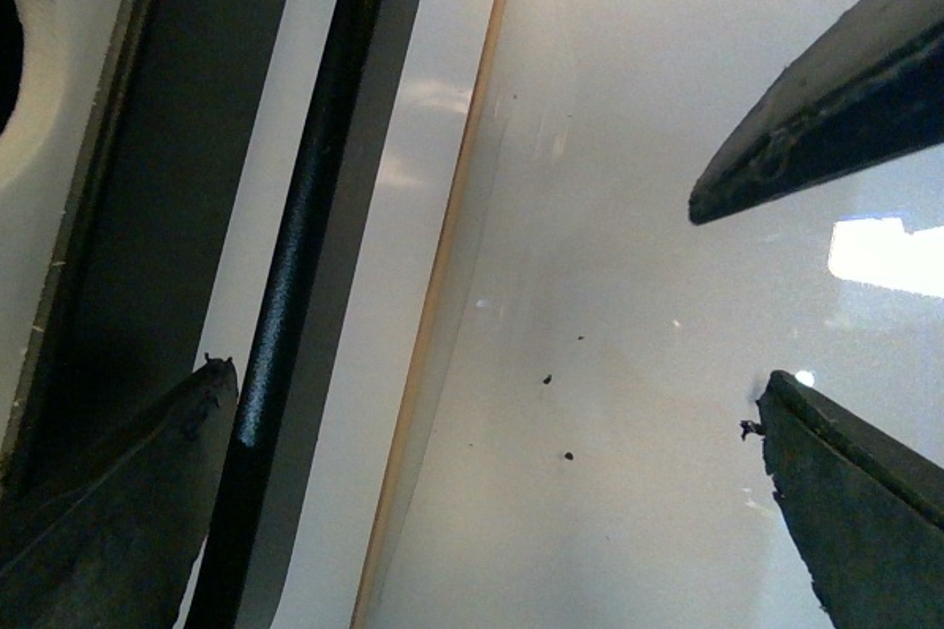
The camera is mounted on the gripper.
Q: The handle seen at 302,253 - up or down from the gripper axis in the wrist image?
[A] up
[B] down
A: A
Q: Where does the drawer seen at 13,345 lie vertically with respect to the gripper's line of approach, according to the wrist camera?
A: Up by 0.017 meters
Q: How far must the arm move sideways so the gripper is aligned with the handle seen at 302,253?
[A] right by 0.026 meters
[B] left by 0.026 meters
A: B
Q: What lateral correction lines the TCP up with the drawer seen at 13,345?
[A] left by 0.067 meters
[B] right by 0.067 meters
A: A
